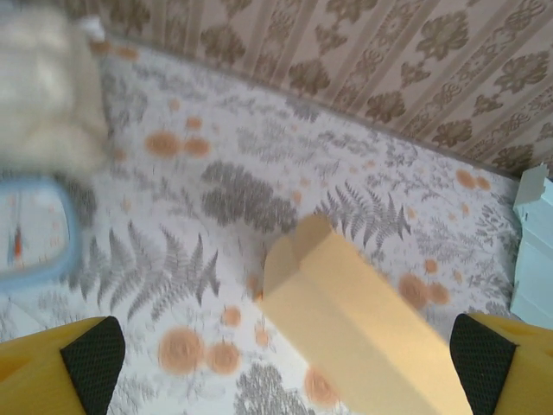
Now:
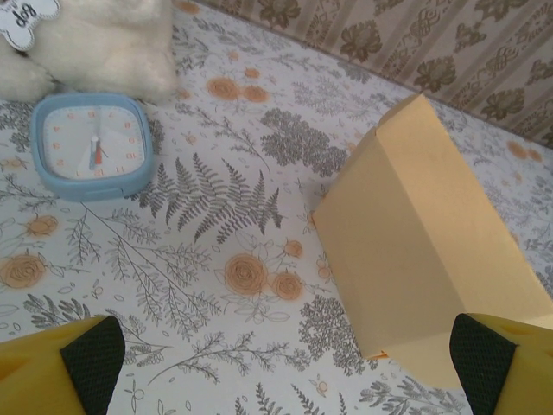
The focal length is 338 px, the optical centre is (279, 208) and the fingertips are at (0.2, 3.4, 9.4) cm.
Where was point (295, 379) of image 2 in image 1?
out of view
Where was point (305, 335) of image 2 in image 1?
[240, 411]
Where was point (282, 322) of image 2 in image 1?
[216, 398]
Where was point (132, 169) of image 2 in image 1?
[56, 256]
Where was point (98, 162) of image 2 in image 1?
[17, 254]
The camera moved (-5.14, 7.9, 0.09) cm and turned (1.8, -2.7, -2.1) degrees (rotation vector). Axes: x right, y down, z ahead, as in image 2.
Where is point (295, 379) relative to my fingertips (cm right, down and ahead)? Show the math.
Same point in image 1: out of view, so can't triangulate
Depth ≈ 28.1 cm
Right of the camera ≈ 1.4 cm
Down from the camera ≈ 14.4 cm
Offset = (right, down, depth) - fingertips = (1.4, 14.4, 28.1) - (0.2, 3.4, 9.4) = (1.2, 11.0, 18.7) cm
Between the fingers? no
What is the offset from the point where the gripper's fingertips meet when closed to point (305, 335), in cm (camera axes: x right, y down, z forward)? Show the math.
Same point in image 1: (240, 411)
Lens distortion: small
With the camera's turn undone = (240, 411) rotated by (-1.8, 2.7, 2.1) degrees = (248, 423)
Shift in y = 423 - 335 = 88 px
Pixels from centre = 423 - 208 = 215 px
Depth = (focal length × move down - pixels from centre × move ahead) / shift = (338 × 7.9 - 215 × 0.09) / 88 = (2670.2 - 19.35) / 88 = 2650.85 / 88 = 30.1 cm
Right of the camera ≈ 2.3 cm
Down from the camera ≈ 11.5 cm
Offset = (right, down, depth) - fingertips = (2.3, 11.5, 30.1) - (0.2, 3.4, 9.4) = (2.1, 8.1, 20.7) cm
Between the fingers? no
